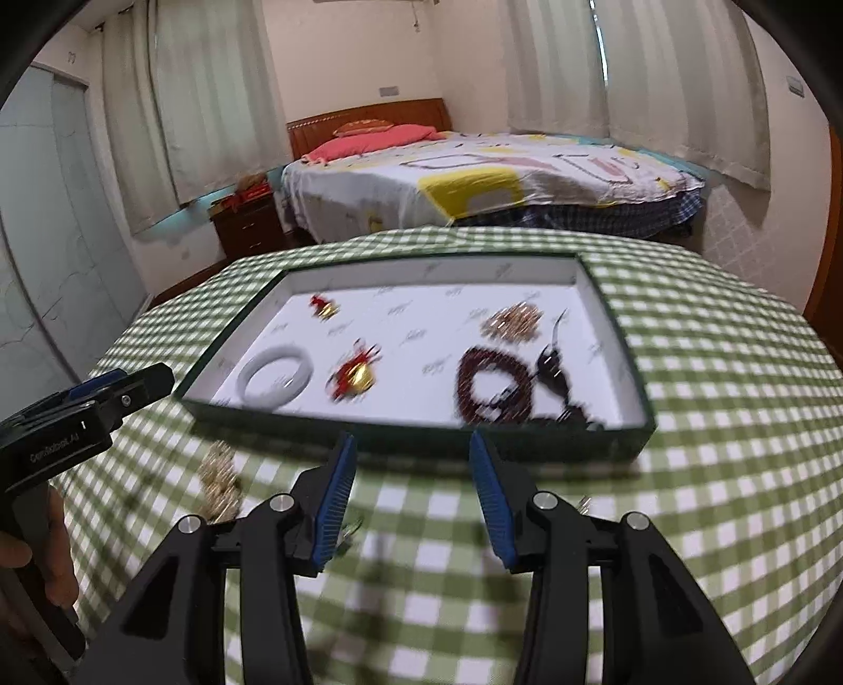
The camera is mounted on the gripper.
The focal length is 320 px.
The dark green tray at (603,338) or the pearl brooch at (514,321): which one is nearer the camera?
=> The dark green tray.
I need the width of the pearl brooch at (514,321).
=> 4.0 cm.
